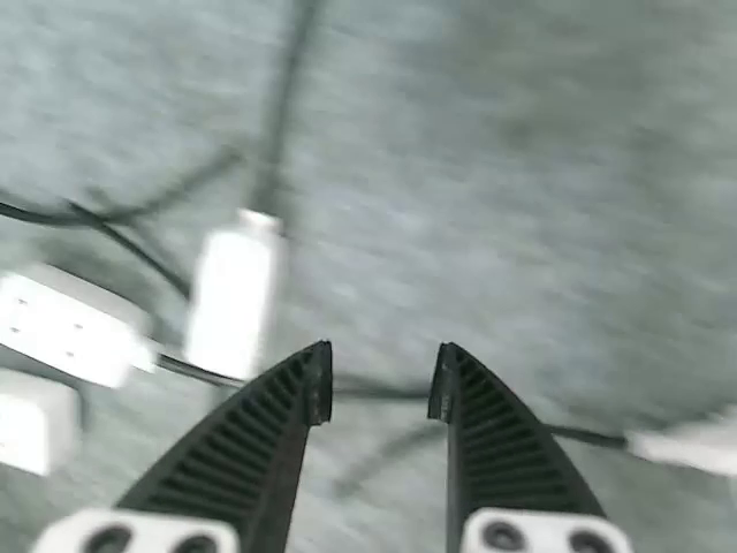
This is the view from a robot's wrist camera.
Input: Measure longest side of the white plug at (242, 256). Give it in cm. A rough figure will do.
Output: 6
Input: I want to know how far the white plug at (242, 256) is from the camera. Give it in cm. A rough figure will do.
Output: 18
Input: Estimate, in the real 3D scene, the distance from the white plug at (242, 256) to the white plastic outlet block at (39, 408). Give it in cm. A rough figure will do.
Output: 10
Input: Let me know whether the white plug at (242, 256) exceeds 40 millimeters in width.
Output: No.
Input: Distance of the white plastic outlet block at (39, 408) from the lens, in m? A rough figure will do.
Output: 0.20
